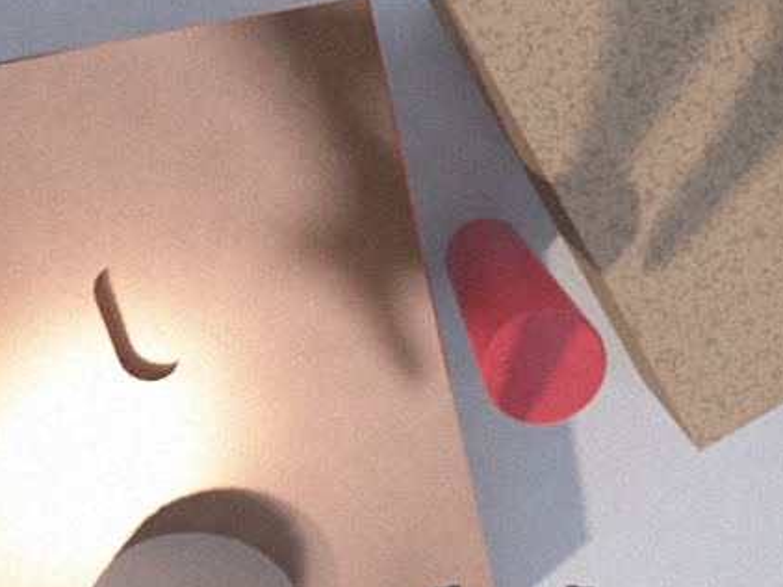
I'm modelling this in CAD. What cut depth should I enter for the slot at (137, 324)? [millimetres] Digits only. 5
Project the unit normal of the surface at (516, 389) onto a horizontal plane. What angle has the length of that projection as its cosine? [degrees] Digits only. 90
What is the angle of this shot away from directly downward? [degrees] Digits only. 17
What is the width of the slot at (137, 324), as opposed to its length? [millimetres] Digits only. 13
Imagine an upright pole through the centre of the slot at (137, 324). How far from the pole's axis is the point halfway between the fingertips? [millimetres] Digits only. 79
